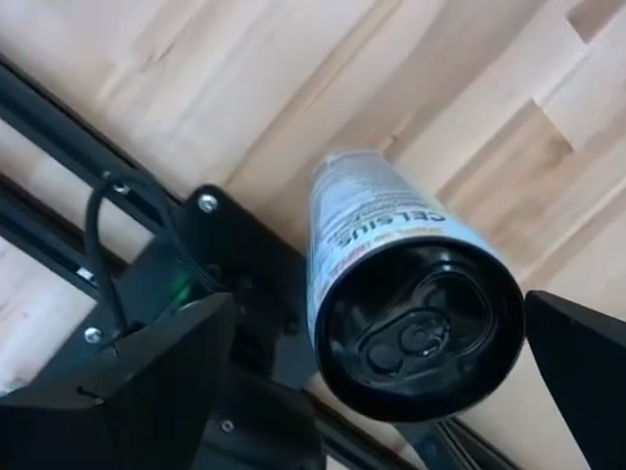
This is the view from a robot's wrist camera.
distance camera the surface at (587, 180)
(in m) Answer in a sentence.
The surface at (587, 180) has a depth from the camera of 0.249 m.
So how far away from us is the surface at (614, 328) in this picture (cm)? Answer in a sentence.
Seen from the camera, the surface at (614, 328) lies at a depth of 7.7 cm.
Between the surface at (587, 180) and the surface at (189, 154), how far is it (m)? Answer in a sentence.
The distance separating the surface at (189, 154) and the surface at (587, 180) is roughly 0.240 m.
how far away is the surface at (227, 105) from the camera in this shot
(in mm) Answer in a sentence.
The surface at (227, 105) lies at roughly 235 mm from the camera.
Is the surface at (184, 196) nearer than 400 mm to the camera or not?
yep
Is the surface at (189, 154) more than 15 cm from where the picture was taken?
yep
